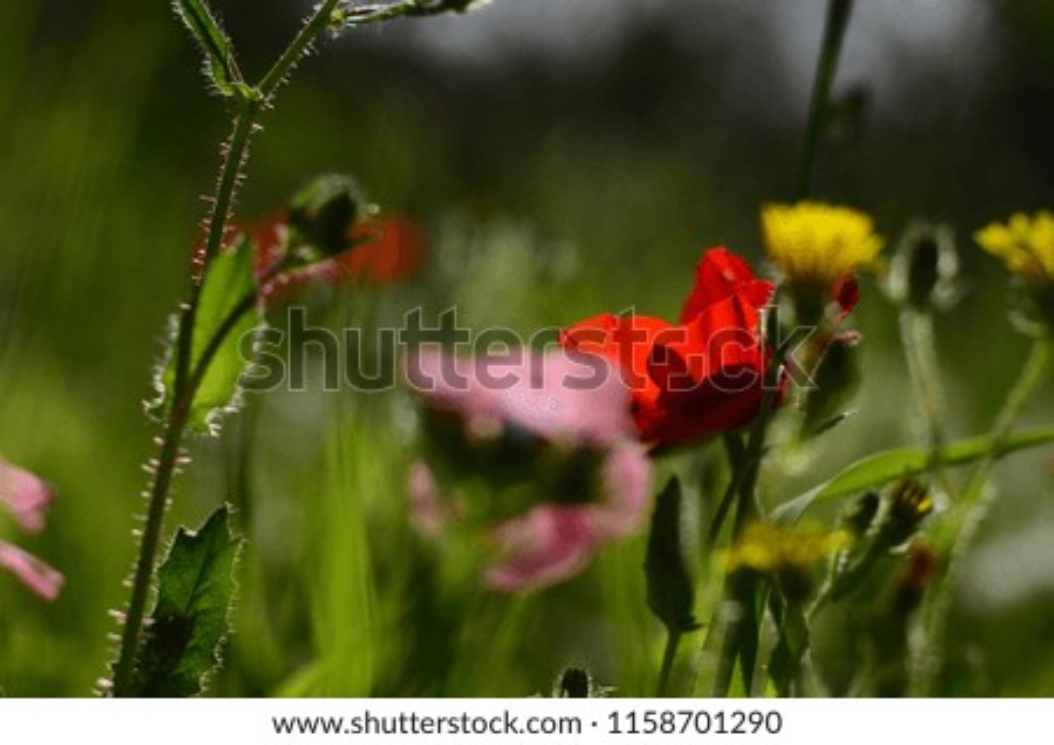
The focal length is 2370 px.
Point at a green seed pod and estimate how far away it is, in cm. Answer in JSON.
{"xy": [326, 212], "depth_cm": 41.5}
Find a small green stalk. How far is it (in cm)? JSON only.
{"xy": [745, 514], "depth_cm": 47.9}
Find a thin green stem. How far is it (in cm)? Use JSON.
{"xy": [179, 413], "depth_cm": 41.4}
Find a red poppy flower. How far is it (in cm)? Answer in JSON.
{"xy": [689, 354], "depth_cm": 49.8}
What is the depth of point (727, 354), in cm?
49.7
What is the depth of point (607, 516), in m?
0.610
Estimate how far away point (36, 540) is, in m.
0.665
